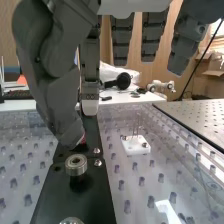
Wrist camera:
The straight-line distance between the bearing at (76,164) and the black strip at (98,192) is 3.1 centimeters.
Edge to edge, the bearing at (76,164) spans 2.2 centimeters.
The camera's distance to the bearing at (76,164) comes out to 14.2 centimeters.
